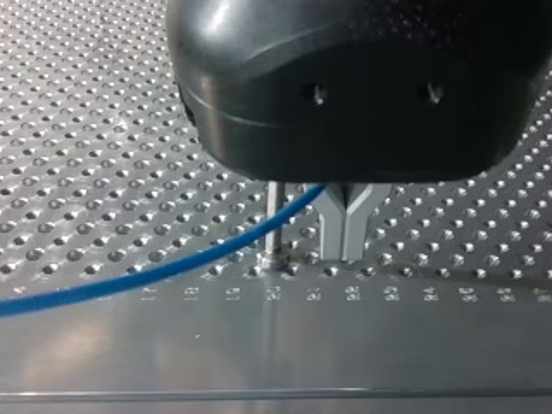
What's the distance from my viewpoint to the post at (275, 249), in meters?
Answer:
roughly 0.269 meters
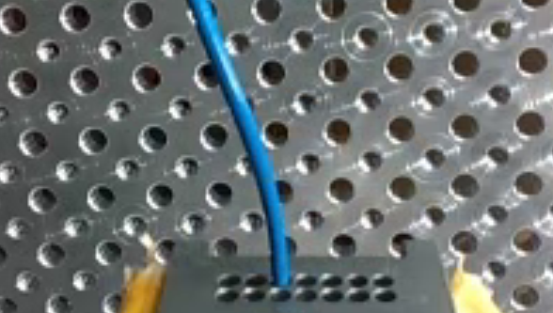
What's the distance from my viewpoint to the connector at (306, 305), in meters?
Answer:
roughly 0.116 meters
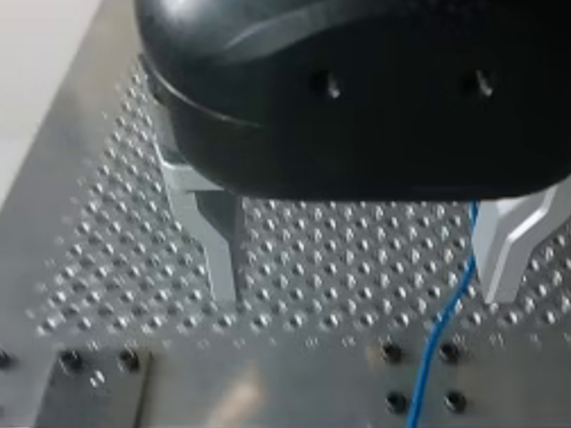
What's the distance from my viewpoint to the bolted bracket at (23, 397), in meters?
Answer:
roughly 0.360 meters
